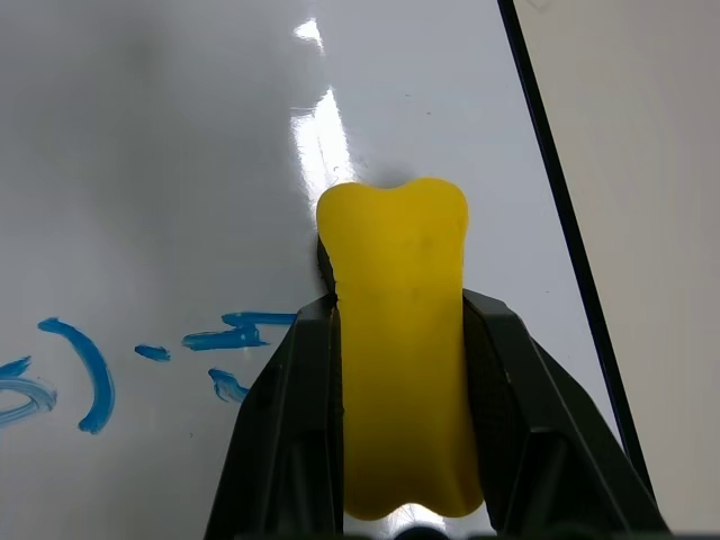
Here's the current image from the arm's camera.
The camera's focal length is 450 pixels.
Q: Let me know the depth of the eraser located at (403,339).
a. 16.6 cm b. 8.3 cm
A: b.
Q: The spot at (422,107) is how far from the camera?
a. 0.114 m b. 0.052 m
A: a.
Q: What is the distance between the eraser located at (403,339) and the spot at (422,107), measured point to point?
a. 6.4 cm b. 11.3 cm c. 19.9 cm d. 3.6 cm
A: a.
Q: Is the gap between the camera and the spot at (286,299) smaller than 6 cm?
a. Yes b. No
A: b.
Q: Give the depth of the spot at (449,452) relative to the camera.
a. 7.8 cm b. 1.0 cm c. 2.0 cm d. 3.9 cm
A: a.
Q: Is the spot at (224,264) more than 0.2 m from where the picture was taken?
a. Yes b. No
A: b.
